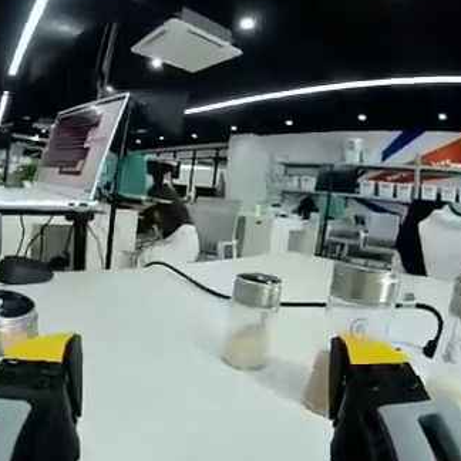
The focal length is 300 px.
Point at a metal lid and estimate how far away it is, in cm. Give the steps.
Pixel: (255, 289)
Opposite edges: (234, 290), (281, 290)
Size in pixels = 281 - 234 = 47 px
Physical size ≈ 4.3 cm
Distance = focal length × physical size / size in pixels = 300 × 4.3 / 47 = 27.4 cm
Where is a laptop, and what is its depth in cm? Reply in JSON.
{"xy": [84, 130], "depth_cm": 65.3}
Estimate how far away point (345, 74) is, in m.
3.666
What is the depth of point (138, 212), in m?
2.151
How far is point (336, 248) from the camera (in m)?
4.110
